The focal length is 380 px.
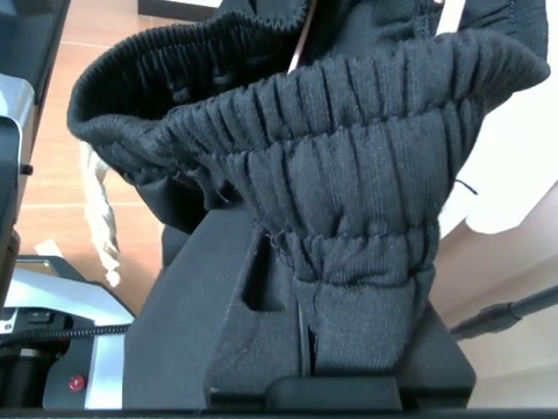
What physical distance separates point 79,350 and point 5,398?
148 mm

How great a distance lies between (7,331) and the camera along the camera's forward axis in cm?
80.5

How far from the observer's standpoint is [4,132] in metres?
0.36

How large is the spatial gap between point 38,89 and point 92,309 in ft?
2.01

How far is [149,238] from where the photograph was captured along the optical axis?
1.24 m

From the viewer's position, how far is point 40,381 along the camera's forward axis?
2.587 feet

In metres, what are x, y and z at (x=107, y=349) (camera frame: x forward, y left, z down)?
(0.837, 0.379, 0.311)

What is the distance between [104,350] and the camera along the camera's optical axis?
32.83 inches

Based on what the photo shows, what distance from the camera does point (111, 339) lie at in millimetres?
848

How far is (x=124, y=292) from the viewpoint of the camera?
1.12 m

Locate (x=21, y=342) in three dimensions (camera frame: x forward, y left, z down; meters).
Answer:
(0.803, 0.547, 0.283)

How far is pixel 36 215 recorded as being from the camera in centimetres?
115.2

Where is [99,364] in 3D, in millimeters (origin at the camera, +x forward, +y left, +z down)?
(820, 389, 338)

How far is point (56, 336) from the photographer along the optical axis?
82.1cm
